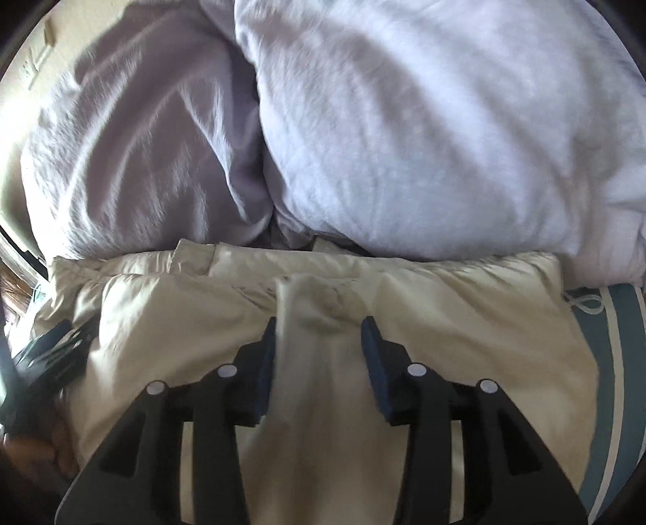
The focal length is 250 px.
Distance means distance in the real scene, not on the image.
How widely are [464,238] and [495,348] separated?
0.252 ft

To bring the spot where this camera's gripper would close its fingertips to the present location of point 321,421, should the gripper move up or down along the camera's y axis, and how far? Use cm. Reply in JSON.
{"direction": "down", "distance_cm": 3.3}

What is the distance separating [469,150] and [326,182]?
93 millimetres

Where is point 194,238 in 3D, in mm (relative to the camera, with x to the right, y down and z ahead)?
(-128, -27, 226)

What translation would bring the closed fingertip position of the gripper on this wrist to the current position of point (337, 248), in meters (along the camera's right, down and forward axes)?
(0.011, -0.050, 0.081)

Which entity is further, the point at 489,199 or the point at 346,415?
the point at 489,199

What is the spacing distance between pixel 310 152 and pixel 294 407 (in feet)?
0.465

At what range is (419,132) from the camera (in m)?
0.114

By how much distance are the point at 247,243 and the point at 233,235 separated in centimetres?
1.7

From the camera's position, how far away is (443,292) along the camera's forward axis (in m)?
0.130

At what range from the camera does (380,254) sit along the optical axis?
0.200m

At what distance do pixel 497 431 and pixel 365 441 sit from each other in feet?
0.189

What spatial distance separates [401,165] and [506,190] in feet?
0.215

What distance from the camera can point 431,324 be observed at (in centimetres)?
11.8

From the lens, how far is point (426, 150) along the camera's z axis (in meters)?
0.118

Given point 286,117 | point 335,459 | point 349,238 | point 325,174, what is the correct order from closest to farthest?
point 335,459, point 286,117, point 325,174, point 349,238

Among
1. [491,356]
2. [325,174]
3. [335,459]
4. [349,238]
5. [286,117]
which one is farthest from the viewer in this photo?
[349,238]

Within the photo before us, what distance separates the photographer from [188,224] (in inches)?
8.46

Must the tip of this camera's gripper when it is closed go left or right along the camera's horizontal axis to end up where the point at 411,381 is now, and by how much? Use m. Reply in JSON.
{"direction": "right", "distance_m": 0.028}

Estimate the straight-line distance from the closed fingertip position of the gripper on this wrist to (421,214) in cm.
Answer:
9.3

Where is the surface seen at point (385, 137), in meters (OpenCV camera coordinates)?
(0.034, -0.070, 0.120)

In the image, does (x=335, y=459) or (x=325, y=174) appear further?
(x=325, y=174)

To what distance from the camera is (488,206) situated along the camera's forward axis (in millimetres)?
124

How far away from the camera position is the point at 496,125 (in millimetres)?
92

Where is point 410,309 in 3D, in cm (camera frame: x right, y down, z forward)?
(4.7, 2.4, 12.6)

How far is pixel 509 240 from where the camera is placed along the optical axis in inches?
5.38

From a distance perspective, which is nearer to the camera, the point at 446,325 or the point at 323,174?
the point at 446,325
